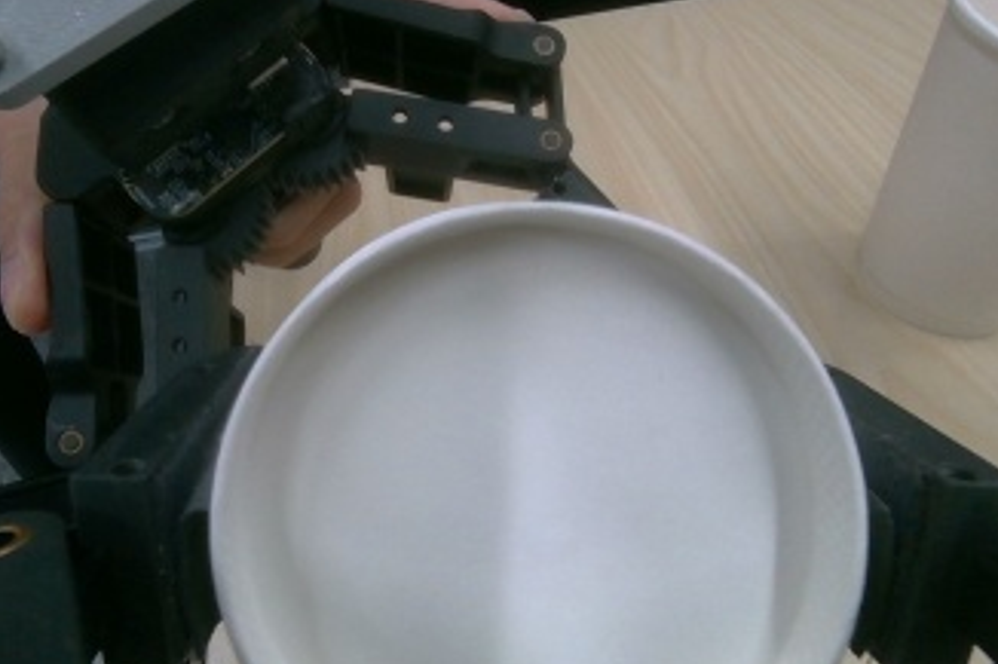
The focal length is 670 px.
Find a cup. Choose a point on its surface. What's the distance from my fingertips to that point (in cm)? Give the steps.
Where the fingertips would meet: at (492, 378), depth ~ 11.2 cm
Cup: at (534, 466), depth ~ 7.1 cm
Ahead = object depth - fingertip depth = 7.1 - 11.2 = -4.1 cm
Right of the fingertips ~ 0.1 cm
Down from the fingertips ~ 0.7 cm
Distance = sqrt(ahead**2 + right**2 + down**2) = sqrt((-4.1)**2 + 0.1**2 + 0.7**2) = 4.2 cm
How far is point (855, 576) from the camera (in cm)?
6.4
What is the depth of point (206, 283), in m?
0.137
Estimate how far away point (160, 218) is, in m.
0.133
